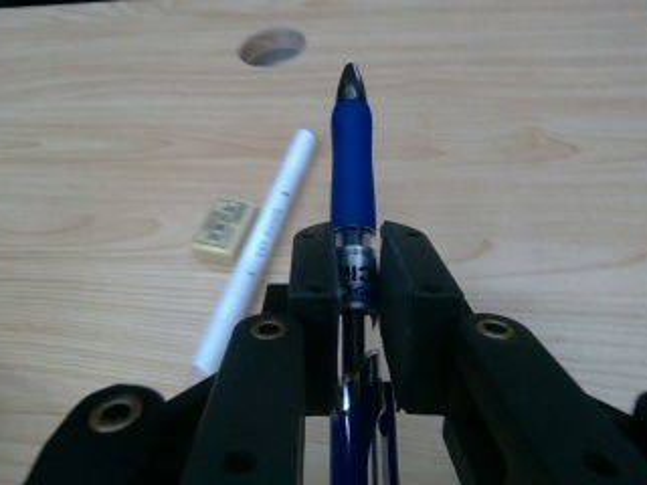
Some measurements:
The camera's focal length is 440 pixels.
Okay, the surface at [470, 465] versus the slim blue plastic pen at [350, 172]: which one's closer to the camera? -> The surface at [470, 465].
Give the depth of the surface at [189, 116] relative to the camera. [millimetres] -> About 285 mm.
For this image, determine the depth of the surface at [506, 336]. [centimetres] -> About 7.1 cm.
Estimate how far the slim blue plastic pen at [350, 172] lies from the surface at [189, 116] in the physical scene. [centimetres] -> About 19.9 cm.
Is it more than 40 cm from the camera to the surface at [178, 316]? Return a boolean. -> False
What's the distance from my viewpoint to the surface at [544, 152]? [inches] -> About 9.0 in.
